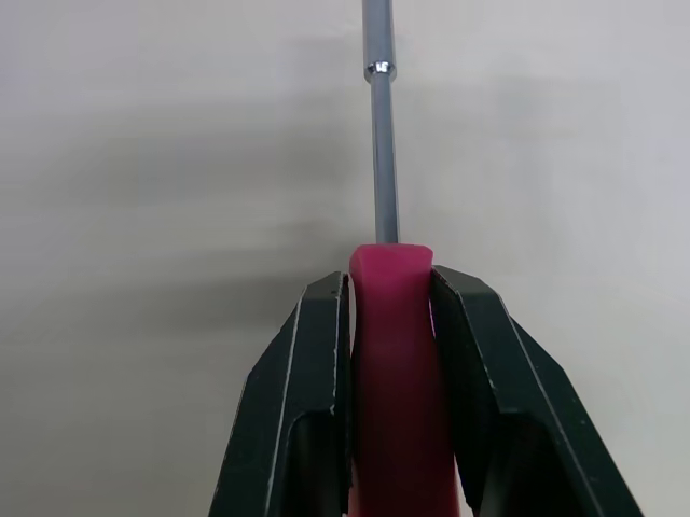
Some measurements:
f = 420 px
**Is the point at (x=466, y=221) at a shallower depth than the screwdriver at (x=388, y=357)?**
no

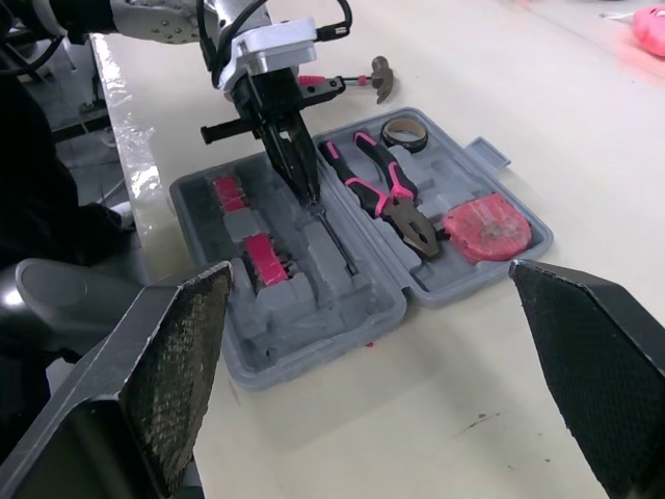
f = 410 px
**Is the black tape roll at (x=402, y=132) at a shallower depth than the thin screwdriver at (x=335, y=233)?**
no

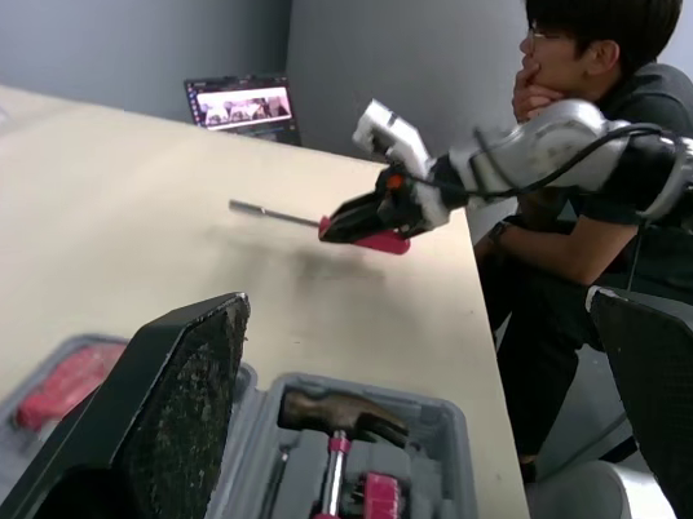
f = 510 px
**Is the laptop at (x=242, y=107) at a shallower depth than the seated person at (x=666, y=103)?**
no

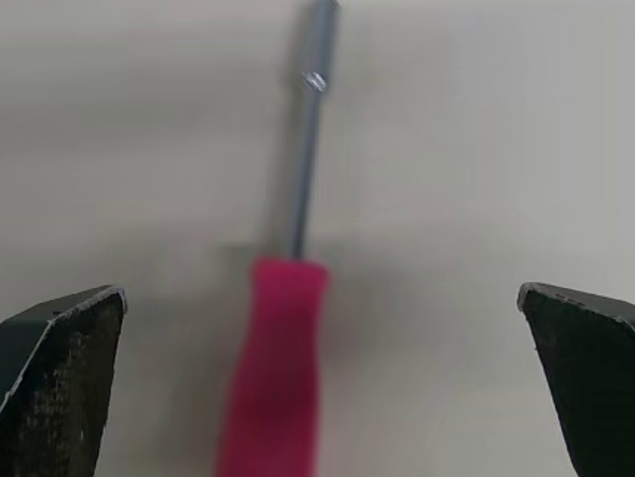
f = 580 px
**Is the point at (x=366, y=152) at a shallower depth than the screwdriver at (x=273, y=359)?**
no

